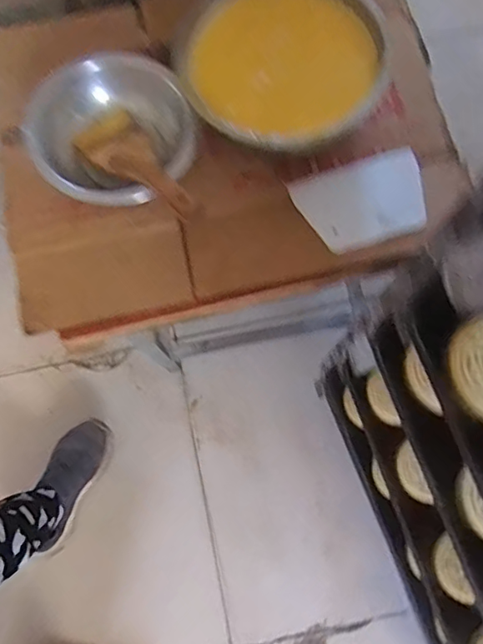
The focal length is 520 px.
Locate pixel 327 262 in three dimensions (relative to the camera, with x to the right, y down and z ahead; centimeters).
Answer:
(9.7, -6.8, 59.3)

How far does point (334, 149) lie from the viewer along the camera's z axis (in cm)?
61.2

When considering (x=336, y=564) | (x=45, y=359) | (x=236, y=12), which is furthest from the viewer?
(x=45, y=359)

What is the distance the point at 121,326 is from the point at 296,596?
70.2 cm

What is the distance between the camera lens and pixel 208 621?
1.01 metres

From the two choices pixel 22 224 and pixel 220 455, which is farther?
pixel 220 455

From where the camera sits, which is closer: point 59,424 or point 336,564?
point 336,564

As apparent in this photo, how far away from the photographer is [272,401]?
1.07 m

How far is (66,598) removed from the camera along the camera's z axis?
3.385ft

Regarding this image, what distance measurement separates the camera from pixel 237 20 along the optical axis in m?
0.57

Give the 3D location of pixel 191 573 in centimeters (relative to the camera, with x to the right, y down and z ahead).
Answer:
(-9.8, 49.2, 104.1)

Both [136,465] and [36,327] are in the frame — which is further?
[136,465]

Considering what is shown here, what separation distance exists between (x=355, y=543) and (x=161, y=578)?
1.263 feet

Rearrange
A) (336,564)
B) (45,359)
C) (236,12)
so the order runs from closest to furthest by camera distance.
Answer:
1. (236,12)
2. (336,564)
3. (45,359)

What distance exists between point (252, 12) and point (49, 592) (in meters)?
1.06

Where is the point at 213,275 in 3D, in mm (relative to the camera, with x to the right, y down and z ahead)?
(-31, -52, 583)

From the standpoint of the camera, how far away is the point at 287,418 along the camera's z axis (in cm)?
106.0

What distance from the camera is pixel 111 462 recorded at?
1088 mm

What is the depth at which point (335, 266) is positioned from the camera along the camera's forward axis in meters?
0.60

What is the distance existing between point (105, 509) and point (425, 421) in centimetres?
82.2

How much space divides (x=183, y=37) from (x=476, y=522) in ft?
1.91

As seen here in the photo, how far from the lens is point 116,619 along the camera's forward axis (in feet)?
3.35

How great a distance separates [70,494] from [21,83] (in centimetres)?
69.9
